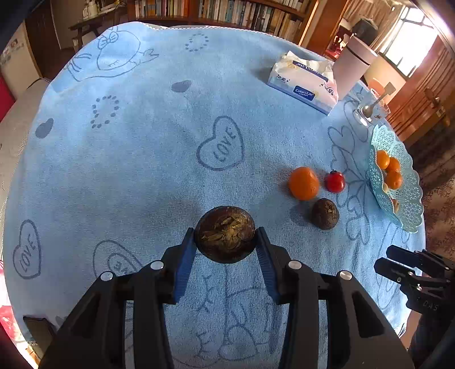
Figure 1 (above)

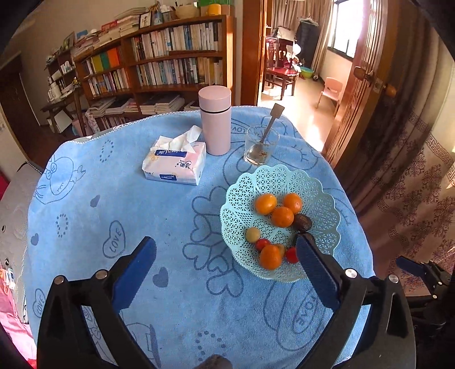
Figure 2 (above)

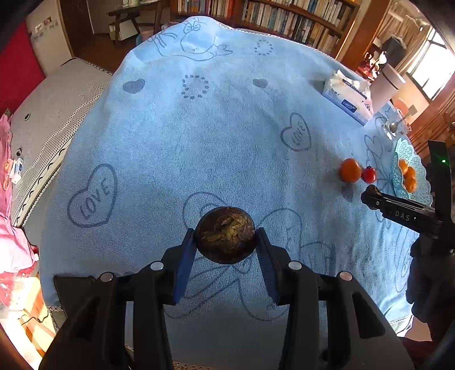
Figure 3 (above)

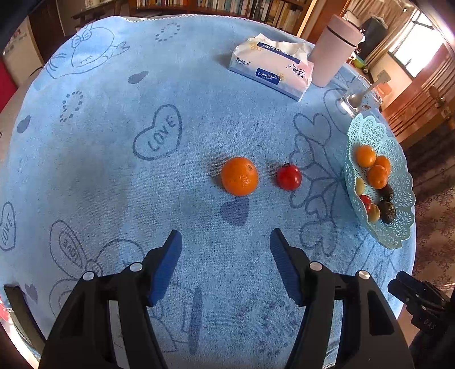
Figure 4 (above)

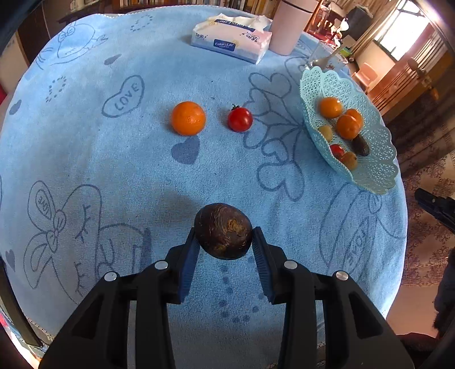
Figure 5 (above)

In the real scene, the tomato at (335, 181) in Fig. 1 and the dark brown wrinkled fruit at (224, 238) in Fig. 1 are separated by one hundred seventy-nine millimetres, point to point.
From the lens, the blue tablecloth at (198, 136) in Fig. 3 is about two hundred thirty millimetres away.
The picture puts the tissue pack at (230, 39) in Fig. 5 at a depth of two hundred seven millimetres.
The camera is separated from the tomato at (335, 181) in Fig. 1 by one hundred ninety-nine millimetres.
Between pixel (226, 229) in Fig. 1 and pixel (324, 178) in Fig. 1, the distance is one hundred eighty-four millimetres.
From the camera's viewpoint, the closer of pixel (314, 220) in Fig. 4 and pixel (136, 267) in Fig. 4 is pixel (136, 267) in Fig. 4.
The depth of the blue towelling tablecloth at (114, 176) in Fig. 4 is one hundred seventy-one millimetres.
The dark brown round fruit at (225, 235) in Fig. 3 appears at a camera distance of one hundred five millimetres.
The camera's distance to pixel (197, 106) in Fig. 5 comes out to one hundred seventy millimetres.
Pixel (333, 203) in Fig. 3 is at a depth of two hundred twenty-three millimetres.
